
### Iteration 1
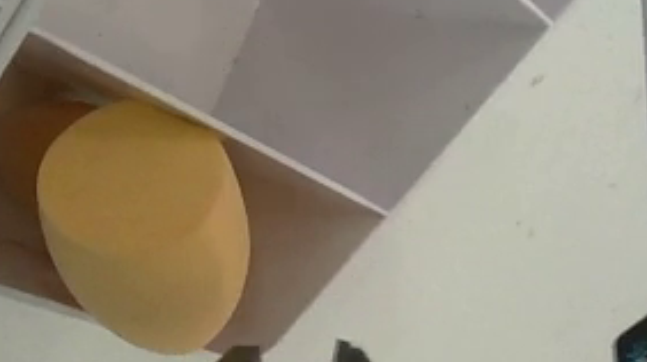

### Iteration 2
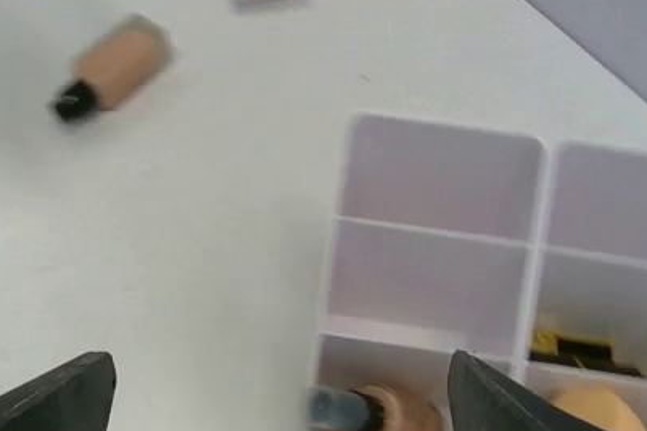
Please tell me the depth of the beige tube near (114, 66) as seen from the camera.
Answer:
Roughly 44.6cm.
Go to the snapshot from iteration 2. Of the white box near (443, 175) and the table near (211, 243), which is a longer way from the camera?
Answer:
The table is further.
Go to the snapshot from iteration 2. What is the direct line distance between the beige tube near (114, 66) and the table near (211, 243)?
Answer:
Around 15.0cm.
